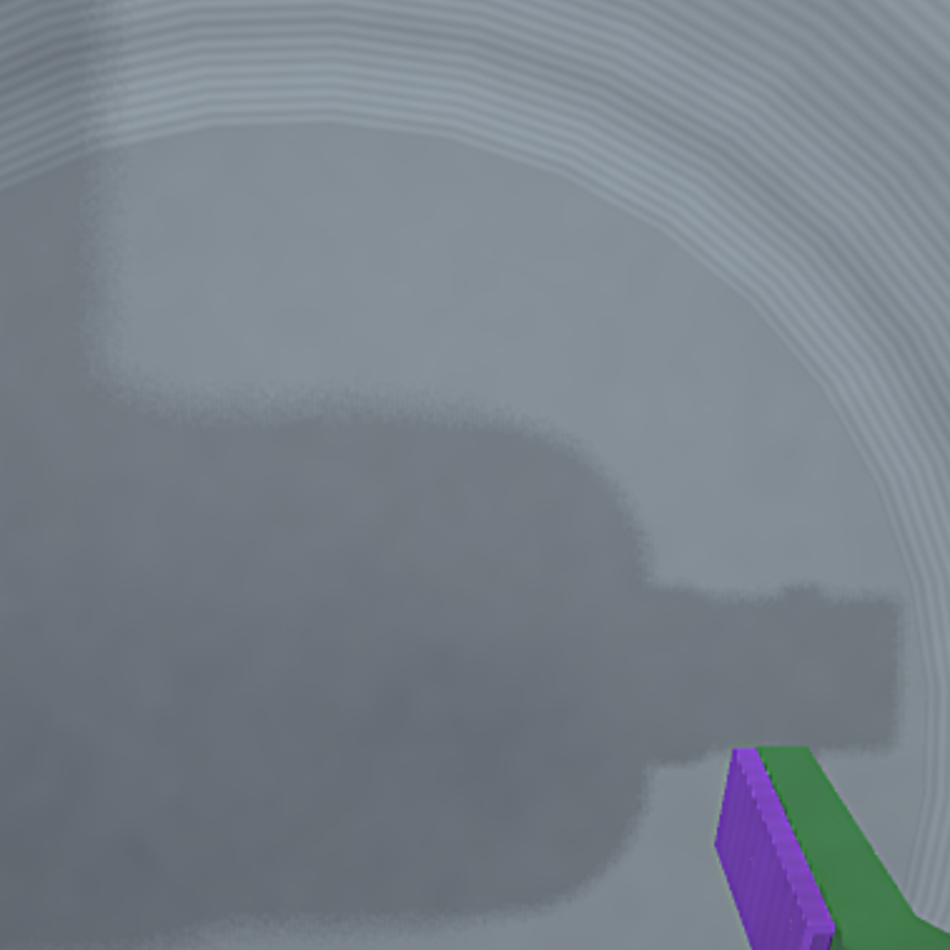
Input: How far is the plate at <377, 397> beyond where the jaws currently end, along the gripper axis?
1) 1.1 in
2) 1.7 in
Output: 1
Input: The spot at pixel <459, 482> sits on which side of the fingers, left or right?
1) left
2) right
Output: 2
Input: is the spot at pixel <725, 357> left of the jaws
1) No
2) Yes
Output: 1
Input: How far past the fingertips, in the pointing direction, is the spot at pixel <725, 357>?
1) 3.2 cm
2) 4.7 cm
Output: 1
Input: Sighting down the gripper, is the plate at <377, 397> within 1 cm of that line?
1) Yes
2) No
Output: 2
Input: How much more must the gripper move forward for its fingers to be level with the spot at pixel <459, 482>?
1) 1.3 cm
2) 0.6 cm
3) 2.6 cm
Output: 3
